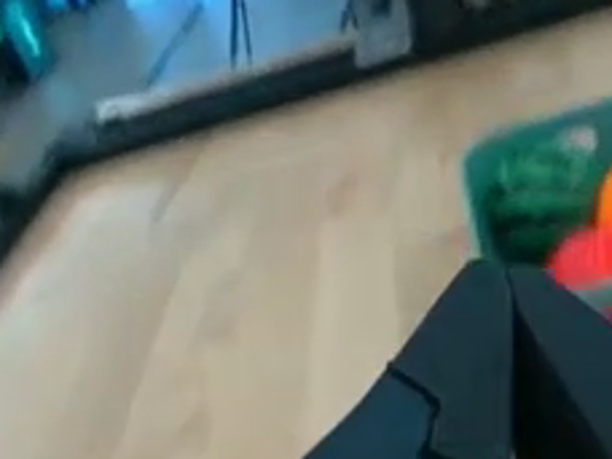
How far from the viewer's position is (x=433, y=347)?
82mm

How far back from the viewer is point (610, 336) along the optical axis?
81 mm

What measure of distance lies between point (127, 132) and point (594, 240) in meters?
0.564

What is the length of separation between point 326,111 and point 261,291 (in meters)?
0.261

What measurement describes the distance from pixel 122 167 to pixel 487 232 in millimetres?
460

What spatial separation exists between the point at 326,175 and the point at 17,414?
0.246 meters

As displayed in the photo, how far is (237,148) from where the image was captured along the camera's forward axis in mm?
726

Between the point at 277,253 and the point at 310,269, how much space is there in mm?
37

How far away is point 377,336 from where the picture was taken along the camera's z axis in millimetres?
429

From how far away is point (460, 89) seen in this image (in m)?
0.662

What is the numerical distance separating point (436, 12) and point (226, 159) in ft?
0.716

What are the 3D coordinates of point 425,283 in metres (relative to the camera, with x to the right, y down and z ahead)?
(0.064, 0.028, 0.455)

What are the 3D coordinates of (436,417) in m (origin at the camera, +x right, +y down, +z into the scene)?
(0.010, 0.015, 0.068)

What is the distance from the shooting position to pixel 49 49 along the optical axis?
4832 millimetres

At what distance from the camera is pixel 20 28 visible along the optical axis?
4.666 metres

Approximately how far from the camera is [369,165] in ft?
1.981

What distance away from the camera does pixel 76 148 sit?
0.825 meters

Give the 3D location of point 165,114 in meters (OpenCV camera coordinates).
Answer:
(-0.127, -0.108, 0.825)
